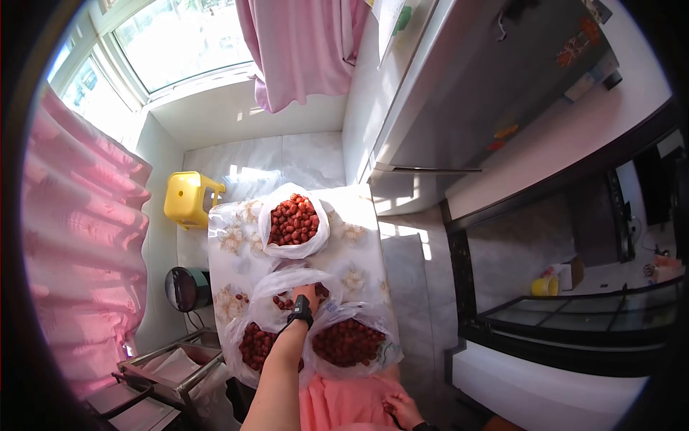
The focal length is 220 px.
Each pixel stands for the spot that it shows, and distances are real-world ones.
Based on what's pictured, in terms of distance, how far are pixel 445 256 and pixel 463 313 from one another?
1.396ft

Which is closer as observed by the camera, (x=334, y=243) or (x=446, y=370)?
(x=334, y=243)

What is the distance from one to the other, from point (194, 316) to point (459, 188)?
1769 millimetres

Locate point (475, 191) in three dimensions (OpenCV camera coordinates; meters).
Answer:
(0.618, -0.100, 1.022)

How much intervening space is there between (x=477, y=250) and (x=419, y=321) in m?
0.621

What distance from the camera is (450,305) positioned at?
1218 millimetres

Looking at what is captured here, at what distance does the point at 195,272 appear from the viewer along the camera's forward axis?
0.861m

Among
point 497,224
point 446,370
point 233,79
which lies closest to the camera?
point 233,79

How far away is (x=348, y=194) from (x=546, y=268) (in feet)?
6.318

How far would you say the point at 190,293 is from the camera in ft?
2.671

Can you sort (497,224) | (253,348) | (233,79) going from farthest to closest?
(497,224) > (233,79) > (253,348)

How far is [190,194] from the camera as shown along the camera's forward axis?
0.883 metres

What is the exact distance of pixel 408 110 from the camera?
3.971 feet

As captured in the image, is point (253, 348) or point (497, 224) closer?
point (253, 348)

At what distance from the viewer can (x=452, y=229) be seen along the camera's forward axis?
1.322 meters

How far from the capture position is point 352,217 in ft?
2.420

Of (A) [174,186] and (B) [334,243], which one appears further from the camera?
(A) [174,186]

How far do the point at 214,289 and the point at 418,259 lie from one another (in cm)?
107.9

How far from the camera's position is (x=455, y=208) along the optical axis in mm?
1217

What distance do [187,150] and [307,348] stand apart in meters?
1.499

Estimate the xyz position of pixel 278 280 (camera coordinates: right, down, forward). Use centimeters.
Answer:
(-19.8, 17.5, 51.0)

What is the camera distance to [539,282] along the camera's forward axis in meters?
1.269

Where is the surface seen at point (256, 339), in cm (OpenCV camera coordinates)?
(-31.5, 40.2, 55.0)
